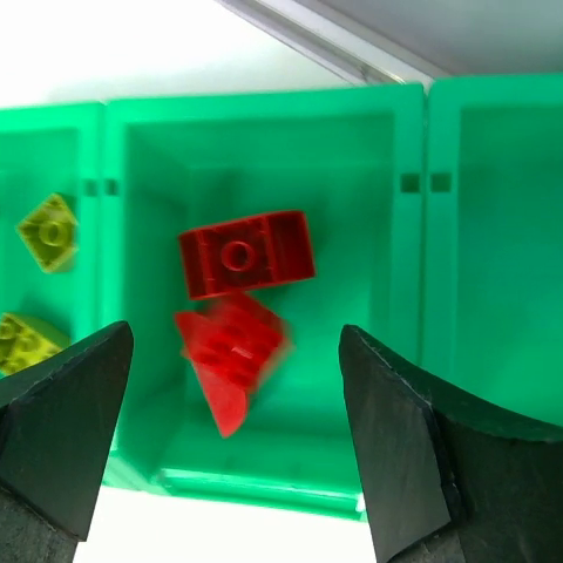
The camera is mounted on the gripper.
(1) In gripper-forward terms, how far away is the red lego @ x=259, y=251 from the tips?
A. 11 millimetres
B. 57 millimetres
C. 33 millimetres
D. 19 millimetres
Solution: B
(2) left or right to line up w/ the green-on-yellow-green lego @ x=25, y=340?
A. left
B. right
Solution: A
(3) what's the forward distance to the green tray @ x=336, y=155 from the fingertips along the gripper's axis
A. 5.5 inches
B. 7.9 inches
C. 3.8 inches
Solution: C
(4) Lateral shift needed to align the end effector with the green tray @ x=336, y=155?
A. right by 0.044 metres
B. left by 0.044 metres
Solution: A
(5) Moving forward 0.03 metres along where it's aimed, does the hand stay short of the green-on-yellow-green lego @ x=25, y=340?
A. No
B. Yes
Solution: B
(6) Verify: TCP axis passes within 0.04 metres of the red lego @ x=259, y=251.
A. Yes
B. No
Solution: A
